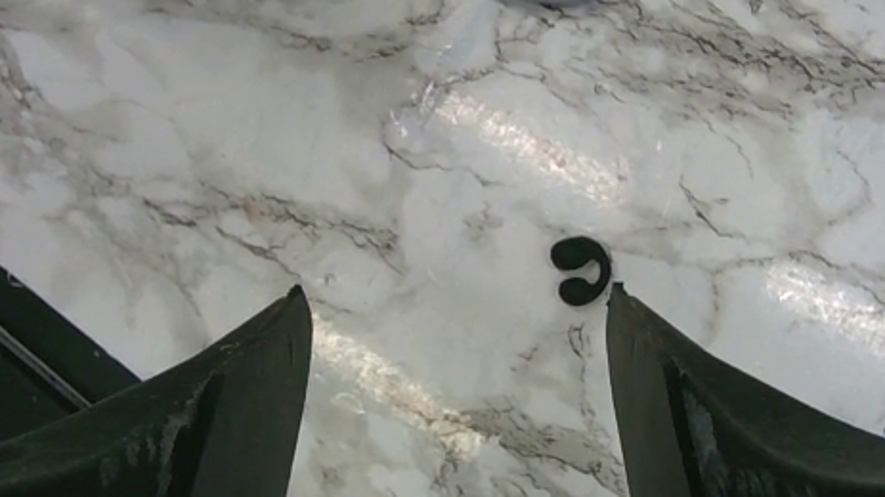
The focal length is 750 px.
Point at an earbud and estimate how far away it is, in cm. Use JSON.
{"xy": [572, 253], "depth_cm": 29.5}
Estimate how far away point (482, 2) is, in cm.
32.4
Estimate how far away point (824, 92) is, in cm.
28.9
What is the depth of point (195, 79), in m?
0.349
